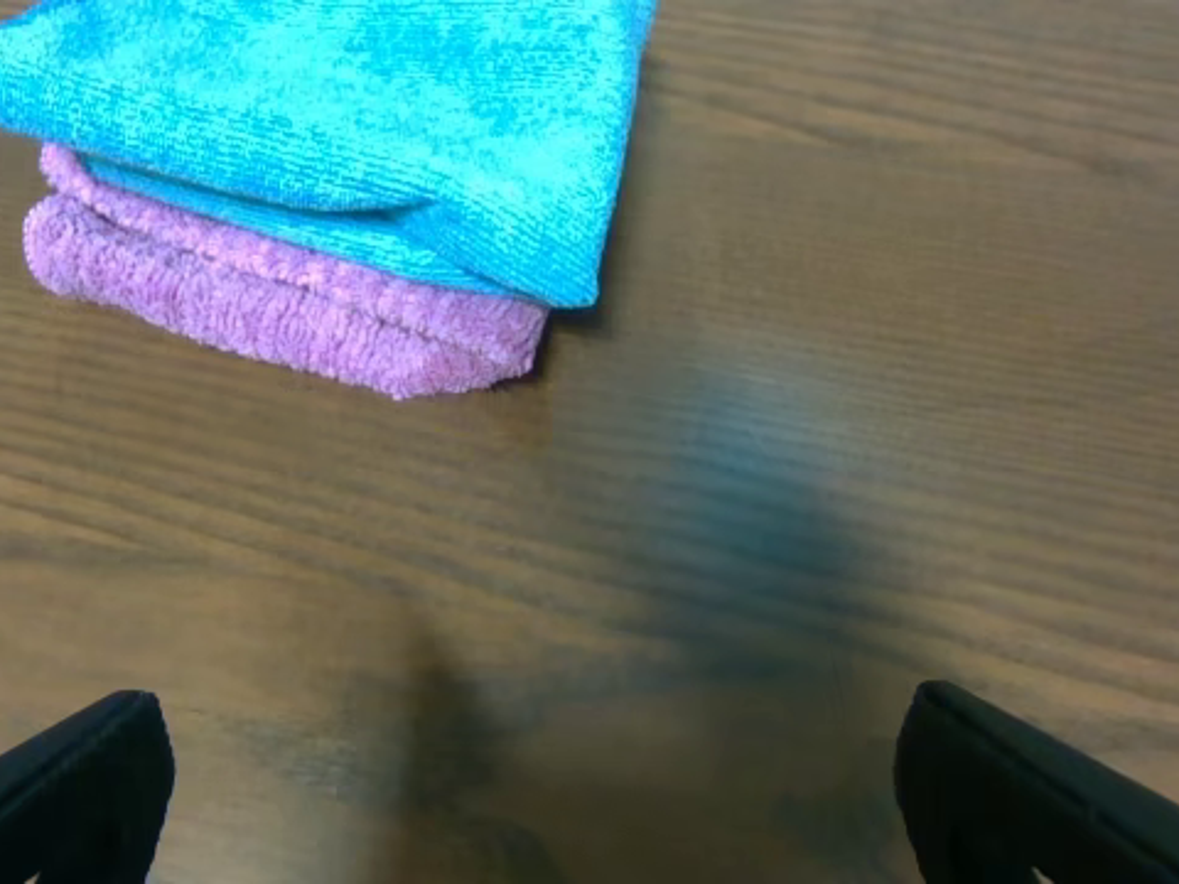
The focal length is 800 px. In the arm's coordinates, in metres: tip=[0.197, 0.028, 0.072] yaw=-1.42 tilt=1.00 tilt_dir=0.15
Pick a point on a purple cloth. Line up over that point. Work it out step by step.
Purple cloth: pixel (264, 298)
Spot straight below the gripper: (510, 810)
Gap right in the image ≈ -0.069 m
Gap up in the image ≈ 0.124 m
Image right, in the arm's axes = (cos(yaw), sin(yaw)) = (cos(-1.42), sin(-1.42)) = (0.150, -0.989)
Image up, in the arm's axes = (-sin(yaw), cos(yaw)) = (0.989, 0.150)
Move = gap right × image right + gap up × image up = -0.069 × (0.150, -0.989) + 0.124 × (0.989, 0.150) = (0.112, 0.087) m
Target = tip + move = (0.197, 0.028) + (0.112, 0.087) = (0.309, 0.115) m
Distance to move = √(0.112² + 0.087²) = 0.142 m
Lined up to begin with (within 0.02 m)? 0.142 ≥ 0.02, so no
